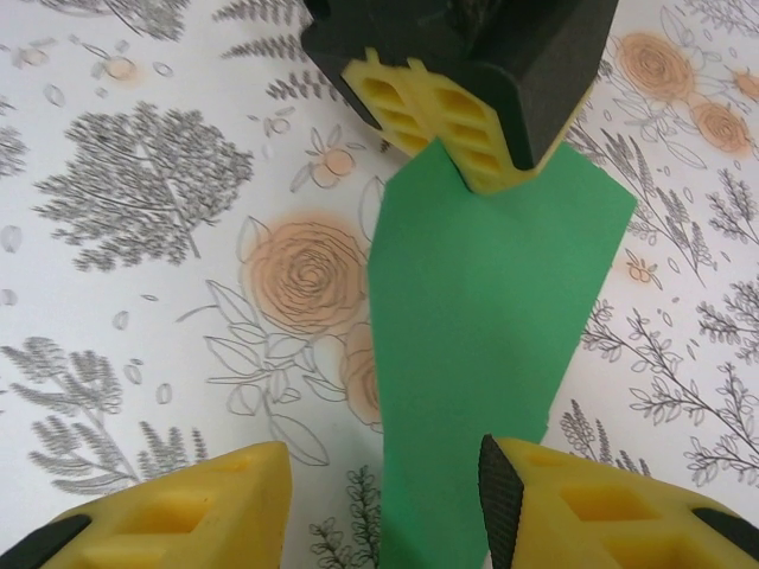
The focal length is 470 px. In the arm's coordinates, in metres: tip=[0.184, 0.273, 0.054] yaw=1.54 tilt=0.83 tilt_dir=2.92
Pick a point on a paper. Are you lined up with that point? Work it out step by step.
Paper: at (486, 283)
Spot straight below the gripper: (356, 462)
Gap right in the image: about 0.040 m
Gap up in the image: about 0.053 m
Image right, in the arm's axes = (cos(yaw), sin(yaw)) = (cos(1.54), sin(1.54)) = (0.031, 1.000)
Image up, in the arm's axes = (-sin(yaw), cos(yaw)) = (-1.000, 0.031)
Move = gap right * image right + gap up * image up = 0.040 * (0.031, 1.000) + 0.053 * (-1.000, 0.031) = (-0.052, 0.042) m
Target = tip + move = (0.184, 0.273) + (-0.052, 0.042) = (0.132, 0.315) m
Length of the move = sqrt((-0.052)^2 + 0.042^2) = 0.067 m
Lined up (within 0.02 m)? 0.067 >= 0.02, so no
